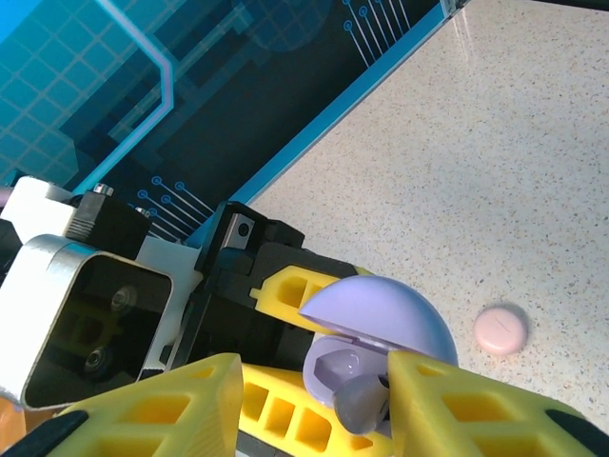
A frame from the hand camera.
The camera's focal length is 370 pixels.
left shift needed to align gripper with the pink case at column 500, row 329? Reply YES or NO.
NO
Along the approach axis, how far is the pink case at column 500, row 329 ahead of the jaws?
about 0.226 metres
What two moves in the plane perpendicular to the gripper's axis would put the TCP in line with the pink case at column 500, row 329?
right: 0.196 metres, down: 0.183 metres
